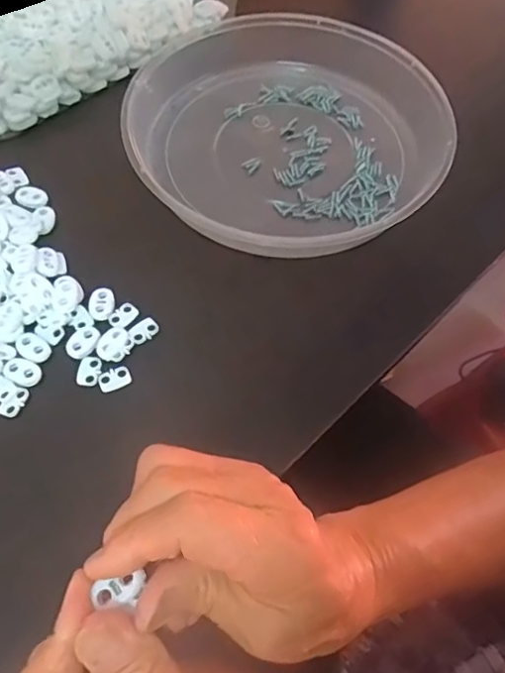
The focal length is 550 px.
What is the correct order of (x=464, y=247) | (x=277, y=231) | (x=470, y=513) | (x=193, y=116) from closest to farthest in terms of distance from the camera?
(x=470, y=513) → (x=277, y=231) → (x=193, y=116) → (x=464, y=247)

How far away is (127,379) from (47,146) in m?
0.213

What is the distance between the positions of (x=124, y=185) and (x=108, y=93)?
0.109 metres

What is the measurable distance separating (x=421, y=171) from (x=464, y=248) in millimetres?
670

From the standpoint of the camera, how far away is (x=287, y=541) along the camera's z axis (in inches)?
7.66

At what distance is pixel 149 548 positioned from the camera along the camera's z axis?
7.73 inches

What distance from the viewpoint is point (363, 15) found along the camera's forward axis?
0.688 m

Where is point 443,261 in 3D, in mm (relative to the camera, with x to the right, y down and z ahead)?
(368, -145, 1067)

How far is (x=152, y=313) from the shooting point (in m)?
0.352

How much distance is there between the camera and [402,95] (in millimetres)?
446

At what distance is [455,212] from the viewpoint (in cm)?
100.4

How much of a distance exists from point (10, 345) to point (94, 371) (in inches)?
2.09

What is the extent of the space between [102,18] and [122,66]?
38mm

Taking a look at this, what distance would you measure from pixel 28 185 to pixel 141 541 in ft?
0.972

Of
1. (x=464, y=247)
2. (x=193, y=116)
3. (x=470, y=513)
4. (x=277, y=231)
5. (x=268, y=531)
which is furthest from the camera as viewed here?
(x=464, y=247)

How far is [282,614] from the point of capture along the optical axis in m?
0.202

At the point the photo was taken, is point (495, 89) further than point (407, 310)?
Yes

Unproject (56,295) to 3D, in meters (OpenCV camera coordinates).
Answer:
(-0.122, -0.025, 0.346)

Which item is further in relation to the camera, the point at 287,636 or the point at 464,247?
the point at 464,247

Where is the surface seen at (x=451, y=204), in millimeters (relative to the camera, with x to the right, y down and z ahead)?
(360, -239, 1002)

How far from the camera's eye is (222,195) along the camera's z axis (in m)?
0.409

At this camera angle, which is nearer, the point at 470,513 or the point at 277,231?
the point at 470,513

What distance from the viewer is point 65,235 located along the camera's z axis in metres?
0.381
